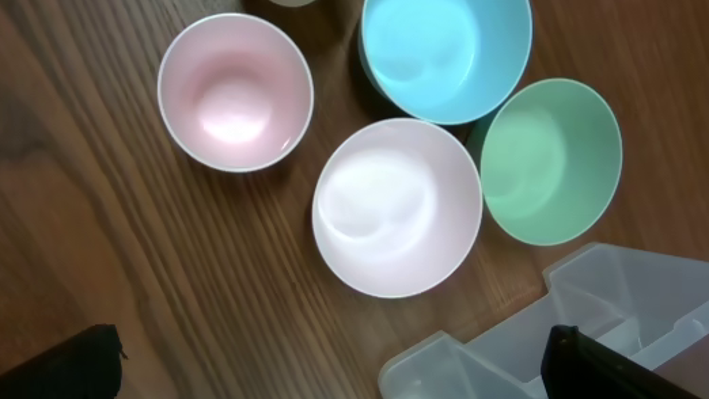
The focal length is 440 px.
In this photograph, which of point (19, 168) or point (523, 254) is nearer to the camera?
point (19, 168)

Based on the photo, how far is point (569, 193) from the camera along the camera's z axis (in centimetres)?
36.0

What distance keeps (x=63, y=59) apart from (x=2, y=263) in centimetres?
13.6

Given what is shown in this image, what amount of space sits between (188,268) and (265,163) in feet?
0.392

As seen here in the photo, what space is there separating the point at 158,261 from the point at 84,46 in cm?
14.5

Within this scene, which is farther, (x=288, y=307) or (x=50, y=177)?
(x=288, y=307)

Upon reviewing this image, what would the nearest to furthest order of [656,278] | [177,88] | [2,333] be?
[177,88] → [2,333] → [656,278]

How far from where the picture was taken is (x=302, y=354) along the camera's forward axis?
33.6 centimetres

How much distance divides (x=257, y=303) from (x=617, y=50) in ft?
1.178

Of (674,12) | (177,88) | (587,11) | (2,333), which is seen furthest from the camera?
(674,12)

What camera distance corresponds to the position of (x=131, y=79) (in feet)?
0.895

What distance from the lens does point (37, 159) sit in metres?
0.265

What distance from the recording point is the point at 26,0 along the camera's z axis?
0.250 metres

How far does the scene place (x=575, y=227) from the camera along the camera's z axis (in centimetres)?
33.8

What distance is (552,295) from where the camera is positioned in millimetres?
389

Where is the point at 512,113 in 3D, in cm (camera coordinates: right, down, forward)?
(12.4, -6.8, 35.0)

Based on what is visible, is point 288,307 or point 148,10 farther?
point 288,307

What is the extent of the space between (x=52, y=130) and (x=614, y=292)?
419 mm

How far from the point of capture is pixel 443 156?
30.9 cm

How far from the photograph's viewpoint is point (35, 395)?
0.222ft

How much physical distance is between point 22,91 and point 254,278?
189 mm

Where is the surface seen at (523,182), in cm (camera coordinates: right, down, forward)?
(13.7, -1.4, 36.5)

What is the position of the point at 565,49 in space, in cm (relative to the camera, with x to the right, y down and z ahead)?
(17.1, -12.2, 36.1)
